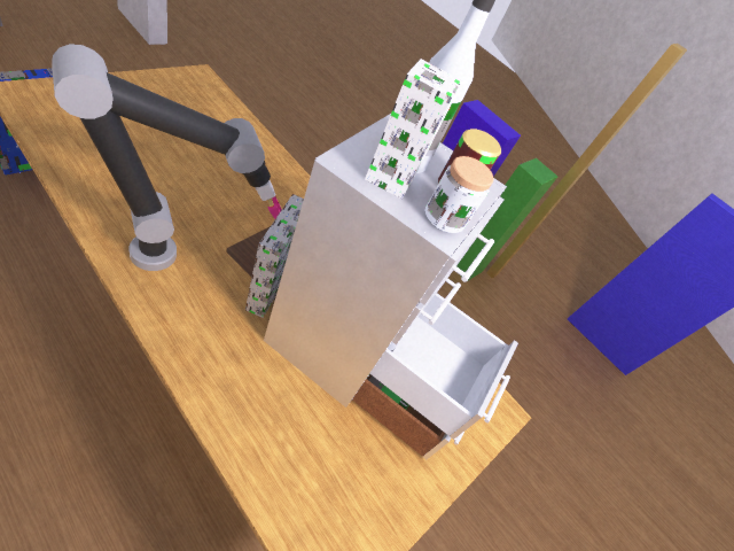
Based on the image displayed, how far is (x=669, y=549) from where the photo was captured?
7.074ft

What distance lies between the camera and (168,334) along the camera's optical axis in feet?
3.82

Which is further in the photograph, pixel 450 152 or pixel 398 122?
pixel 450 152

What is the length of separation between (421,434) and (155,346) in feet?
2.26

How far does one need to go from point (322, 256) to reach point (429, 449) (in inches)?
22.17

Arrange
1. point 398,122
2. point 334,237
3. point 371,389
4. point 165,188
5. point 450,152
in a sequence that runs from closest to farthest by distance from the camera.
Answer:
1. point 398,122
2. point 334,237
3. point 450,152
4. point 371,389
5. point 165,188

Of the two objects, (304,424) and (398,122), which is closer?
(398,122)

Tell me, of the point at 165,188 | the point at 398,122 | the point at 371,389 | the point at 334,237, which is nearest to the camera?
the point at 398,122

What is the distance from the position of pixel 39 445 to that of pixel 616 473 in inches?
100.68

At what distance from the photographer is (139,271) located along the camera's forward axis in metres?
1.25

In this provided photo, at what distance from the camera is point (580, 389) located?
102.52 inches

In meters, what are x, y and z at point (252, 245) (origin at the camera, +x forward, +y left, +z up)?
(1.431, 0.356, 0.095)

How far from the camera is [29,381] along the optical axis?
1.75 metres

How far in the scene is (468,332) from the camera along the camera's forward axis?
117.1cm

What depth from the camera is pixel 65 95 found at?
2.701 ft

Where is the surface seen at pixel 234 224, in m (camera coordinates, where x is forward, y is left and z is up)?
(1.462, 0.422, 0.163)

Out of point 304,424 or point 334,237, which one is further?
point 304,424

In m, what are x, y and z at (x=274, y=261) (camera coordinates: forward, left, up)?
(1.101, 0.222, 0.034)

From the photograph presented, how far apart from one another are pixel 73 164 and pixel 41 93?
14.63 inches

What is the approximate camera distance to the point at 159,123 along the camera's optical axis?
96.2 centimetres

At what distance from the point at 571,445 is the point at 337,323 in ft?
6.23

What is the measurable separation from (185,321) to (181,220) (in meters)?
0.36

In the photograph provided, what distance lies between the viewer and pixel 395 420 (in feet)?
3.74
